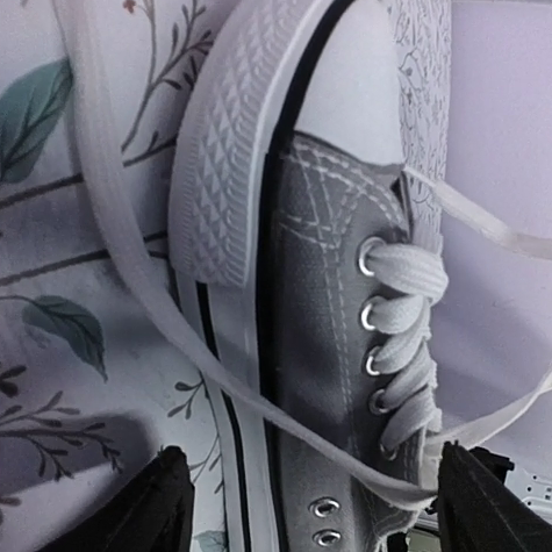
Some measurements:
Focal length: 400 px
Prompt: find the forward offset of the shoe at (292, 252) from the fingertips along the gripper's axis
Reply in plain English.
Response: Roughly 1.4 cm ahead of the tips.

Prompt: What planar move lines the claw up with the shoe at (292, 252), no forward motion? Reply in plain English.
Response: Jog 0.5 cm to the left and 5.4 cm up.

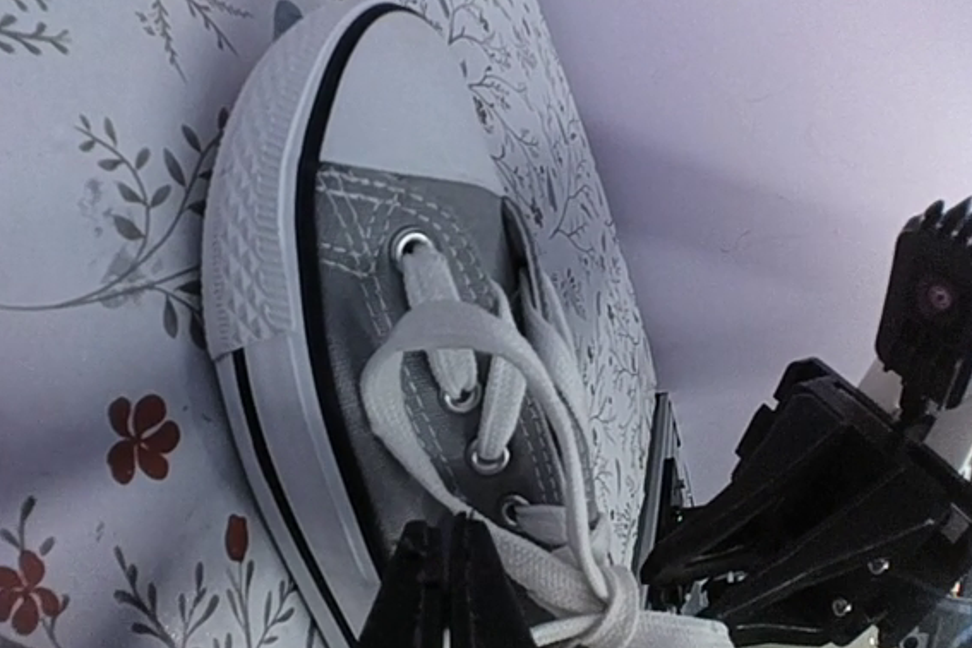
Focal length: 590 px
Prompt: find the forward offset of the shoe at (393, 354) from the fingertips along the gripper's axis
Reply in plain English.
Response: Roughly 2.2 cm ahead of the tips.

Prompt: What planar move lines the claw up with the shoe at (393, 354), no forward motion? Reply in plain English.
Response: Jog 0.9 cm to the left and 2.6 cm up.

